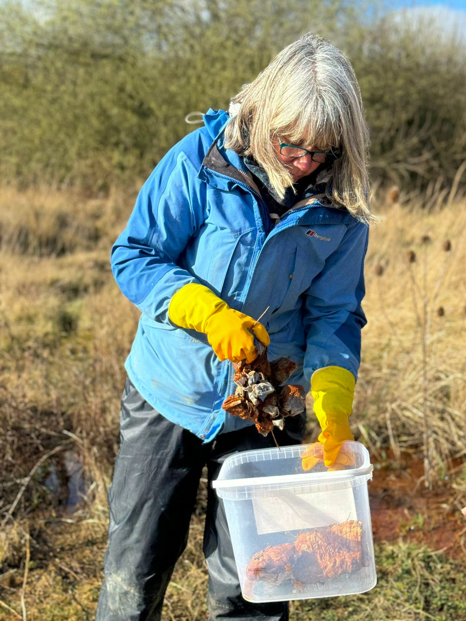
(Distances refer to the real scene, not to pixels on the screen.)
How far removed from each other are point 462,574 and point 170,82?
351 inches

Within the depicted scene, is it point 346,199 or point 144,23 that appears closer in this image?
point 346,199

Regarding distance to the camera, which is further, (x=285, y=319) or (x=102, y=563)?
(x=102, y=563)

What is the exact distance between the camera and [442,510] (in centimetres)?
293

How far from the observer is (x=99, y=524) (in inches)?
108

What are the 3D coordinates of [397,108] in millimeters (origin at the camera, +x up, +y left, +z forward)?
(3324, -2711, 10023)

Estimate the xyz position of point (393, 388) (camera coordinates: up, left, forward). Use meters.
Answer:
(-0.45, -0.92, 3.51)

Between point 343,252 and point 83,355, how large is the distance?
284 centimetres

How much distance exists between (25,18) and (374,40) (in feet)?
19.4

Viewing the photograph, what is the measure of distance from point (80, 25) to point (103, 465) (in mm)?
9568

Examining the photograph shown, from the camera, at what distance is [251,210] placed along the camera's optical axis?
1.58 metres

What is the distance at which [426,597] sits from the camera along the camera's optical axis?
239 centimetres

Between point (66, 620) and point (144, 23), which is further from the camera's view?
point (144, 23)

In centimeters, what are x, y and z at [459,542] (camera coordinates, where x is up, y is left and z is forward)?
(-103, -100, 269)

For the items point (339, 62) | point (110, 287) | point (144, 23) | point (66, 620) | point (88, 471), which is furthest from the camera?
point (144, 23)

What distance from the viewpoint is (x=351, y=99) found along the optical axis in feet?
4.78

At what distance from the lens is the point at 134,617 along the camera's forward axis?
1.77m

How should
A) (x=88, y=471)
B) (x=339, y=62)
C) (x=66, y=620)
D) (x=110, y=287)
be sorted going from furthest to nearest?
(x=110, y=287) → (x=88, y=471) → (x=66, y=620) → (x=339, y=62)

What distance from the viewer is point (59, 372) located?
384 centimetres

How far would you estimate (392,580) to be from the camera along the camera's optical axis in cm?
245

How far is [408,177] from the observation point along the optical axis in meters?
10.1

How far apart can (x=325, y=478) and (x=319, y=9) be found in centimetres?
1007

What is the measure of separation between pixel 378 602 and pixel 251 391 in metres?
1.35
